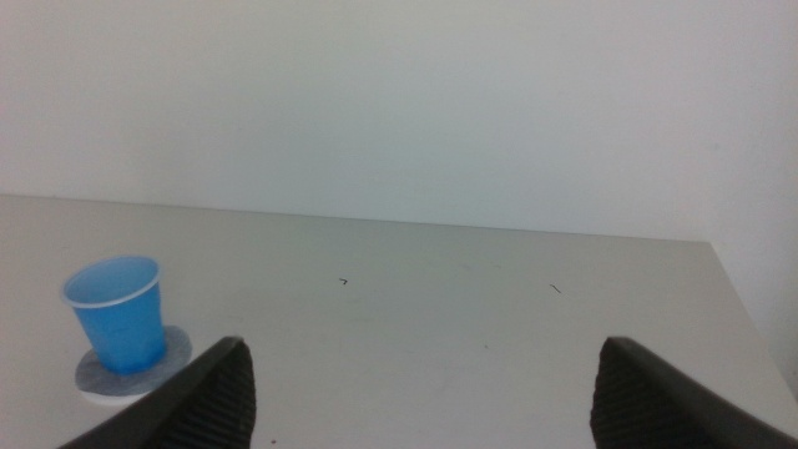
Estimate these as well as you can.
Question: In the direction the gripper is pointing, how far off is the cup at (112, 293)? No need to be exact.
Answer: 27 cm

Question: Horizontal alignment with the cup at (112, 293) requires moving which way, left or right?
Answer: left

